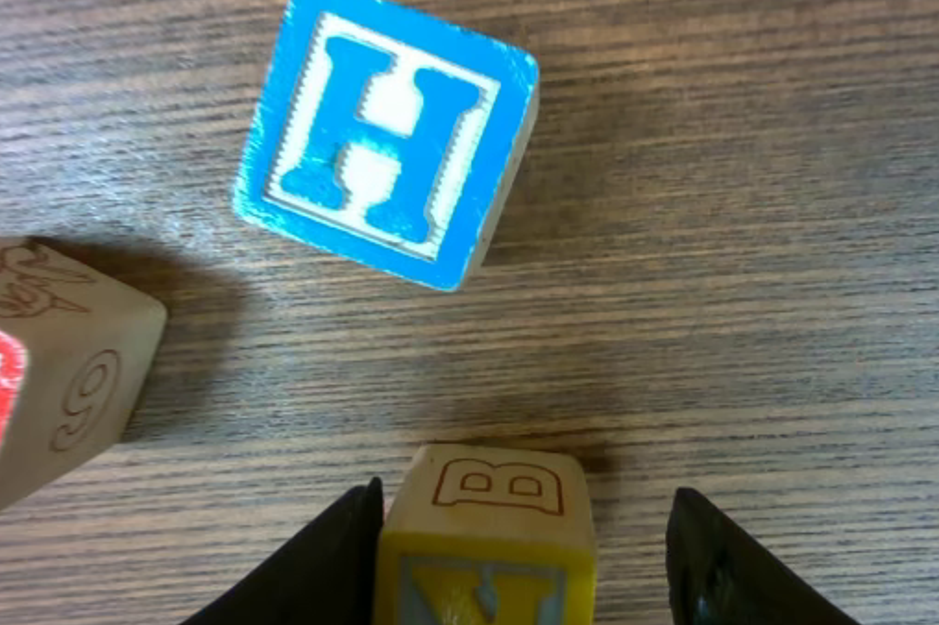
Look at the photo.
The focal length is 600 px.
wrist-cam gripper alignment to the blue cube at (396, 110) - 0.016 metres left, 0.061 metres up
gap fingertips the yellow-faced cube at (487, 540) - 0.017 metres
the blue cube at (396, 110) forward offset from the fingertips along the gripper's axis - 0.006 metres
